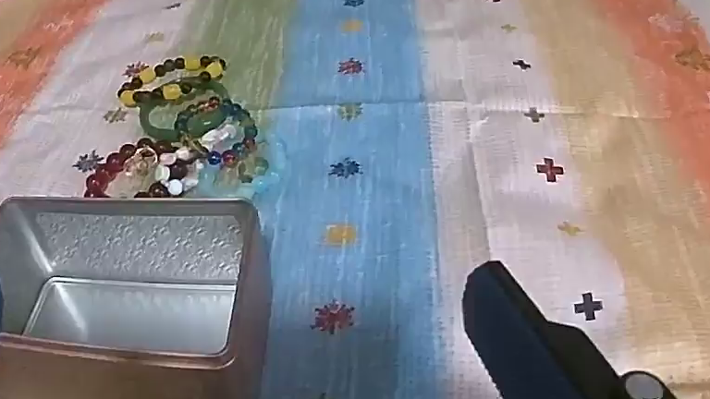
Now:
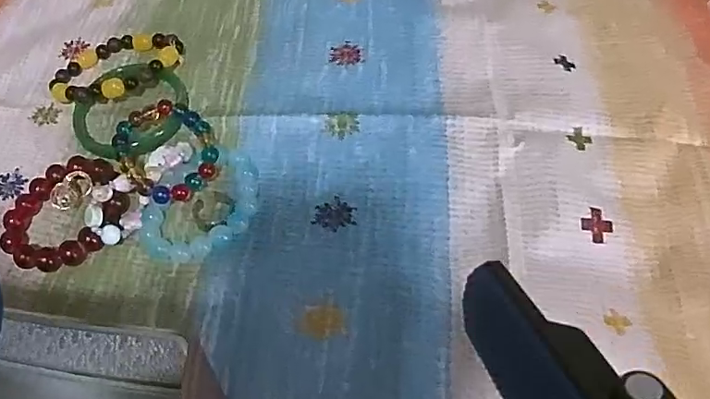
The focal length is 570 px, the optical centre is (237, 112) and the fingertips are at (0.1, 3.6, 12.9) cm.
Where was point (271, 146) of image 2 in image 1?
[296, 127]
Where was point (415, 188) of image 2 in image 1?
[405, 150]
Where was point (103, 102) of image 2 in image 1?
[162, 104]
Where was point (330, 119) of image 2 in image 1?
[340, 108]
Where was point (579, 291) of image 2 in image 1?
[536, 214]
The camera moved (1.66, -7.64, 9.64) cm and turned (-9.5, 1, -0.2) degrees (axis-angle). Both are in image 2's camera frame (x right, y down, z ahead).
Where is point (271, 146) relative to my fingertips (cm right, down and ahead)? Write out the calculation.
Same point in image 1: (296, 127)
Lens distortion: small
With the camera's turn undone = (296, 127) rotated by (9.5, -1, 0.2) degrees = (287, 32)
Parallax in y = 32 - 146 = -114 px
Pixels from centre = 32 - 112 = -80 px
Depth = (focal length · move down - pixels from centre · move ahead) / parallax = (570 · (-7.64) - (-80) · 9.64) / (-114) = (-4354.8 - (-771.2)) / (-114) = -3583.6 / (-114) = 31.4 cm
Right of the camera = (x - centre x) · depth / focal length = (271 - 237) · 31.4 / 570 = 1.9 cm
Down from the camera = (y - centre y) · depth / focal length = (146 - 112) · 31.4 / 570 = 1.9 cm
Offset = (right, down, depth) - fingertips = (1.9, 1.9, 31.4) - (0.1, 3.6, 12.9) = (1.8, -1.7, 18.5) cm
Would the fingertips close on that exact spot? no
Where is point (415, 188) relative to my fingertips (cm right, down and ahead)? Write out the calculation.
Same point in image 1: (405, 150)
Lens distortion: small
With the camera's turn undone = (405, 150) rotated by (9.5, -1, 0.2) degrees = (395, 56)
Parallax in y = 56 - 188 = -132 px
Pixels from centre = 56 - 112 = -56 px
Depth = (focal length · move down - pixels from centre · move ahead) / parallax = (570 · (-7.64) - (-56) · 9.64) / (-132) = (-4354.8 - (-539.84)) / (-132) = -3814.96 / (-132) = 28.9 cm
Right of the camera ≈ 9.4 cm
Down from the camera ≈ 4.1 cm
Offset = (right, down, depth) - fingertips = (9.4, 4.1, 28.9) - (0.1, 3.6, 12.9) = (9.3, 0.5, 16.0) cm
Would the fingertips close on that exact spot? no
